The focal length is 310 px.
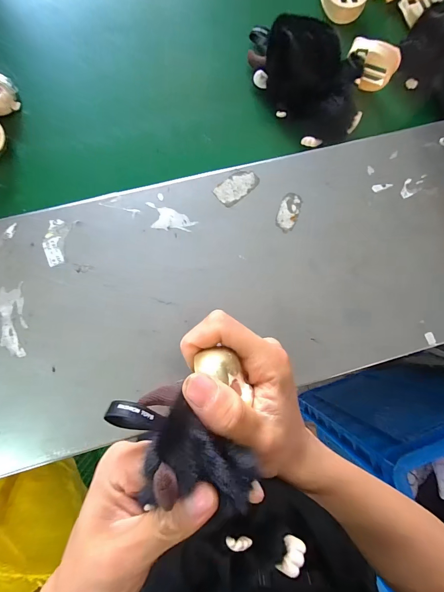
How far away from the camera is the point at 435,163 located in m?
0.352

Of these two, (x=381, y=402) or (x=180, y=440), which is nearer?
(x=180, y=440)

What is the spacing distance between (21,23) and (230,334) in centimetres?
44.5

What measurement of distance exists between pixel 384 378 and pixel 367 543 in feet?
2.443

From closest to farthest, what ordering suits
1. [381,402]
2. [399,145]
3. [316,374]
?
[316,374] < [399,145] < [381,402]

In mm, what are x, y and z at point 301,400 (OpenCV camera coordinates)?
(251, 327, 974)

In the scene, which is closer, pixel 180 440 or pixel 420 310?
pixel 180 440

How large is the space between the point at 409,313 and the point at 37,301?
1.252 ft

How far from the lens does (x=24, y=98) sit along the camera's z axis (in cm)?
34.8

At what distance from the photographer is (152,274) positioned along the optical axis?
31.6 centimetres

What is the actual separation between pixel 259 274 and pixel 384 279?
13.3 centimetres

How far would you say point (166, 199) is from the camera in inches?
12.74

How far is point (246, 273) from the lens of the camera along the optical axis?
32.5 cm

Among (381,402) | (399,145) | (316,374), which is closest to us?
(316,374)

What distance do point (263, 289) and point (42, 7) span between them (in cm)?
42.1

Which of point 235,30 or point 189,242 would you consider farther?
point 235,30

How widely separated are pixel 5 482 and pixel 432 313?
1.819 ft

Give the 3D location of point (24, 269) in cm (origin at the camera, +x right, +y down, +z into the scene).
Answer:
(-19.4, -2.6, 30.5)

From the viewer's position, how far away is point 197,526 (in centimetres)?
15.8

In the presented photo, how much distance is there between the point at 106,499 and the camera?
0.574 feet

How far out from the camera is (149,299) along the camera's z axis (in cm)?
31.3

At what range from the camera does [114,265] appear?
0.315 metres

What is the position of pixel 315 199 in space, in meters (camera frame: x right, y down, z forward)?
(0.101, -0.105, 0.336)
